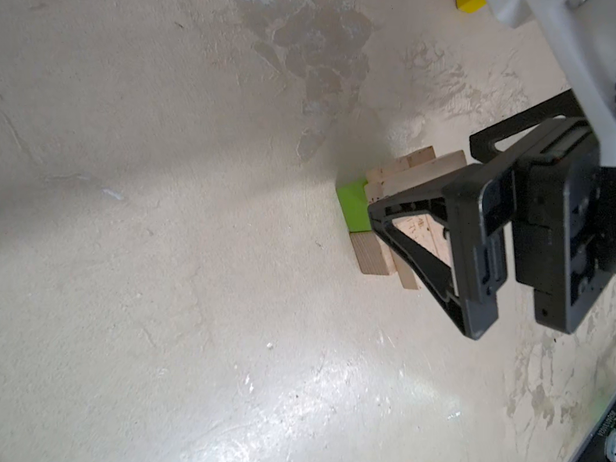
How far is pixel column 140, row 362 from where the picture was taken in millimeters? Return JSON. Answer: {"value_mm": 203}
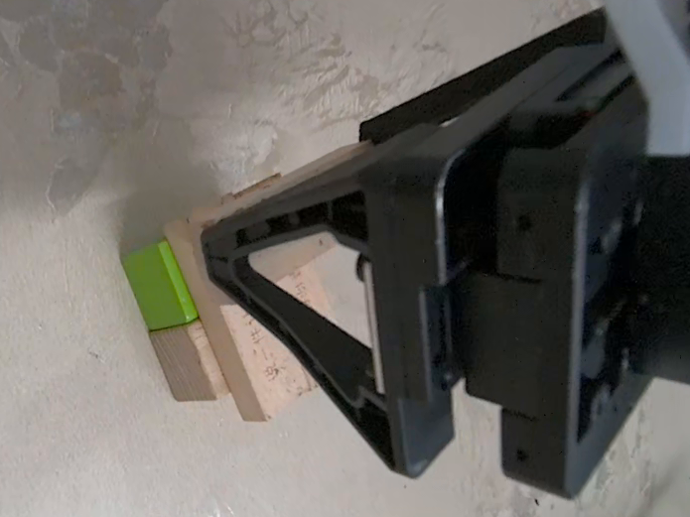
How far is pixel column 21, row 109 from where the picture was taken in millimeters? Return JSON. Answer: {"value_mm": 233}
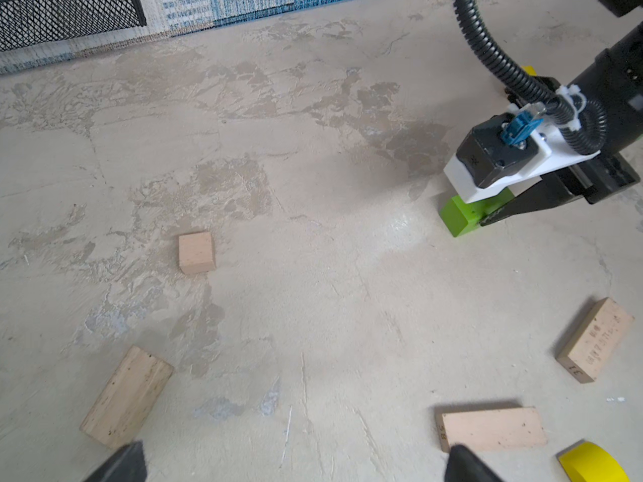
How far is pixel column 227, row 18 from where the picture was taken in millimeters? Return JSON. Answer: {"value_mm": 502}
